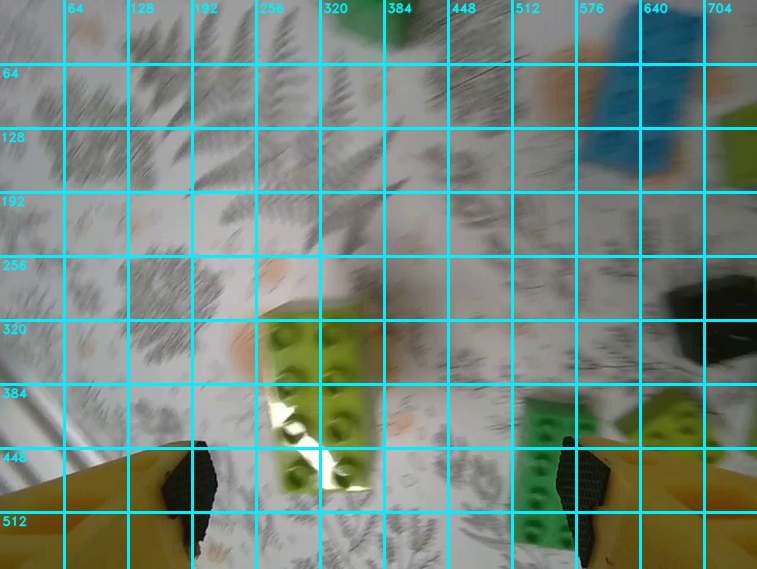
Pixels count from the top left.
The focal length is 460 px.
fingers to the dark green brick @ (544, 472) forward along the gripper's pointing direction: 8.1 centimeters.
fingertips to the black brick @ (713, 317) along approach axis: 9.8 centimeters.
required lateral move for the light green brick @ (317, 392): Left.
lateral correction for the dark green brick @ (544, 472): Right.
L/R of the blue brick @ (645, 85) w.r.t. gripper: Right.
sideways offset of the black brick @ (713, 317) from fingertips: 13.9 centimeters right.
